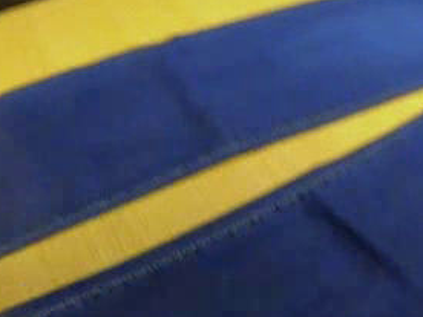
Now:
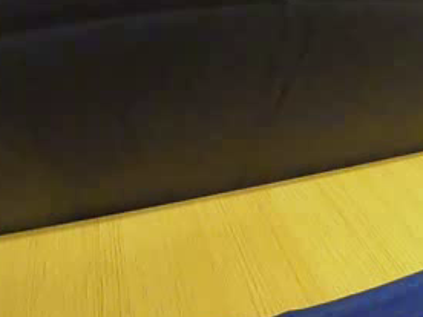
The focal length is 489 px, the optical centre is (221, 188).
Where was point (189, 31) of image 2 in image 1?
out of view
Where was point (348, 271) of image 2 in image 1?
[214, 14]
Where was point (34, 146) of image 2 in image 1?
out of view
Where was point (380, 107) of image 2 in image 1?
out of view
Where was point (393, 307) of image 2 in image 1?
[249, 31]
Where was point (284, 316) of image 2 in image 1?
[165, 40]
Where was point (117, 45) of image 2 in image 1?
out of view
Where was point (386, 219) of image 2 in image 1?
out of view
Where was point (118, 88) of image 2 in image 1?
out of view
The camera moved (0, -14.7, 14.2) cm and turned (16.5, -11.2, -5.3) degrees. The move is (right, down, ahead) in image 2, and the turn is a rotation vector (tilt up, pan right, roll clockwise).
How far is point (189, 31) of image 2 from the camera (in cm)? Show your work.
Same point in image 1: out of view, so can't triangulate
Depth by eye ≈ 33.6 cm
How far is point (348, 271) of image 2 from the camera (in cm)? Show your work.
Same point in image 1: (214, 14)
Lens distortion: too large to triangulate
Depth by eye ≈ 42.0 cm
